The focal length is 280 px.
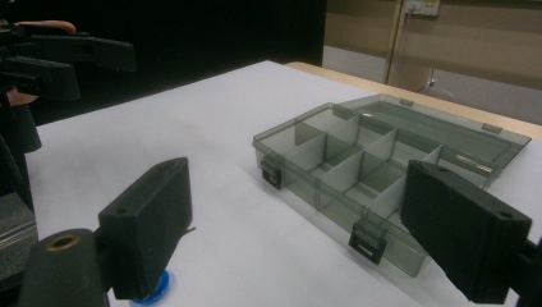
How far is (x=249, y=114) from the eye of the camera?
44.2 cm

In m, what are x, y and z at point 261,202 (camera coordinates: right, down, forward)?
(-0.009, 0.049, 0.279)

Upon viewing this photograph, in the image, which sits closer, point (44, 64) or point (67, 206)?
point (44, 64)

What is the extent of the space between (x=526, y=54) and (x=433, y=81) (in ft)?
2.79

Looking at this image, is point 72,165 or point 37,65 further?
point 72,165

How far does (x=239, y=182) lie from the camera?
30.6 centimetres

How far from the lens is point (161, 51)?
942mm

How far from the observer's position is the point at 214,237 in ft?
0.81

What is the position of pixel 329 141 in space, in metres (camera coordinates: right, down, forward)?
(0.064, -0.013, 0.302)

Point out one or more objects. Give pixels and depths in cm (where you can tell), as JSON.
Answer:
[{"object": "ring", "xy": [156, 294]}, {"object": "box", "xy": [377, 173], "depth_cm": 26.9}]

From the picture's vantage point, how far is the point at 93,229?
10.23 inches

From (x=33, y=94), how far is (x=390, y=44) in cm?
173.4

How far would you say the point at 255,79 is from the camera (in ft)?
1.87

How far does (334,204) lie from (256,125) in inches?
8.20

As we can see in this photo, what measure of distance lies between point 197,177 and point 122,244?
0.862 feet

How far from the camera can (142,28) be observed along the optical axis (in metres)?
0.88

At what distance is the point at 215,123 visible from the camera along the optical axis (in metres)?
0.42

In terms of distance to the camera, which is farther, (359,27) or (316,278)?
(359,27)
